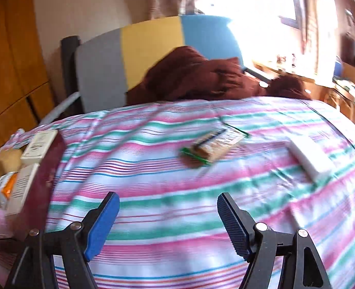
camera range to the striped cloth @ column 174, row 217 = 17.2cm.
camera range to the green-edged snack packet @ column 214, row 143 = 25.1cm.
camera range to the spot at column 204, row 178 = 21.9cm.
camera range to the spot at column 80, row 207 = 17.5cm.
camera range to the spot at column 187, row 196 = 19.6cm.
camera range to the spot at column 86, row 208 = 17.9cm.
